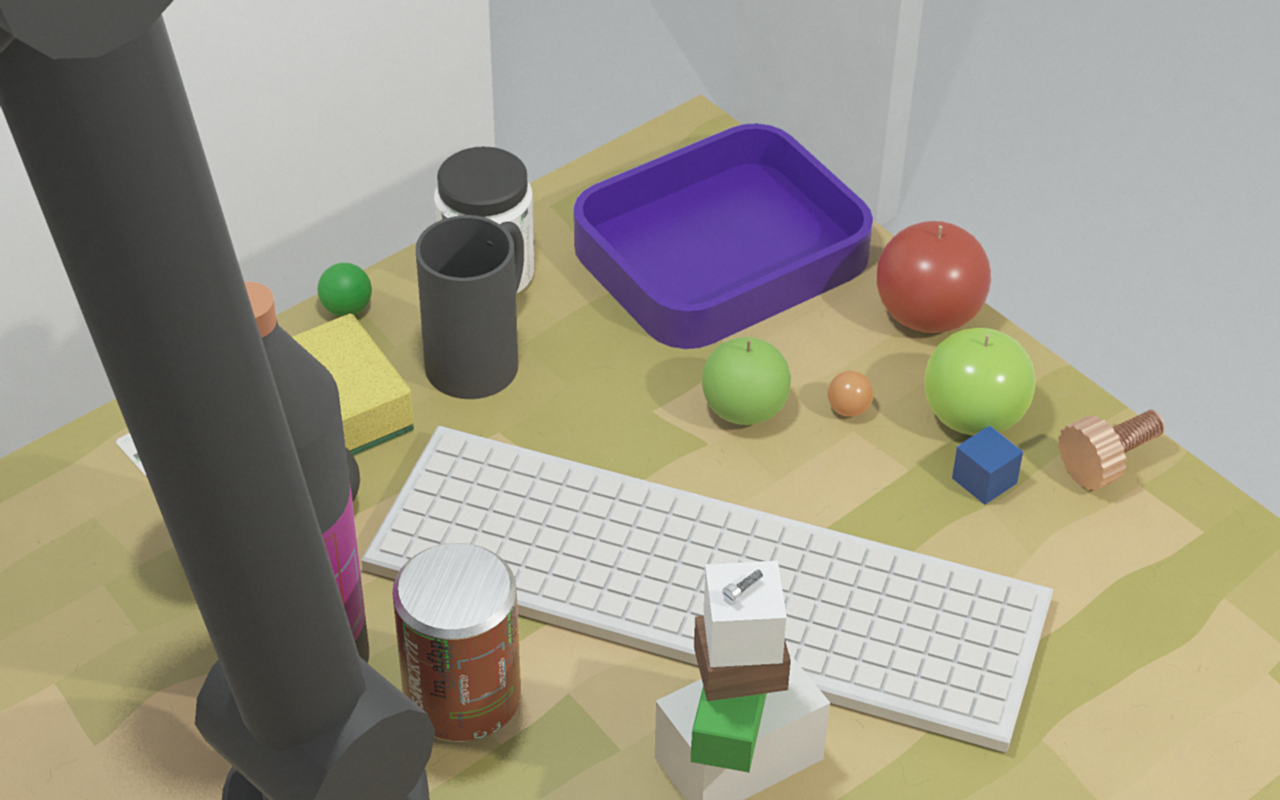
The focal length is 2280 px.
Q1. For the tray located at (721, 235) and the keyboard located at (656, 554), which is farther from the camera? Return JSON.
A1. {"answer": "tray"}

Q2. Camera-to-ball located at (850, 393) range? (in meters) Return JSON.
A2. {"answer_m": 1.59}

Q3. Tell me how far into the scene the sponge located at (361, 383) sits, measured from the camera. (in meters) Return JSON.
A3. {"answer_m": 1.57}

Q4. What's the depth to the spot at (699, 263)? (in meters) Return JSON.
A4. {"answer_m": 1.71}

Q5. How much distance separates the camera from the spot at (628, 118)? (in meters) Return JSON.
A5. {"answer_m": 3.26}

Q6. what's the gap in depth from the spot at (207, 209) to the spot at (928, 653)
(in meters) Return JSON.
A6. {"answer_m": 0.48}

Q7. Could you estimate how far the spot at (422, 338) is from the camera? (in meters) Return JSON.
A7. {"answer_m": 1.61}

Q8. Looking at this photo, what's the depth of the spot at (932, 522)? (in meters) Return JSON.
A8. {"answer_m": 1.54}

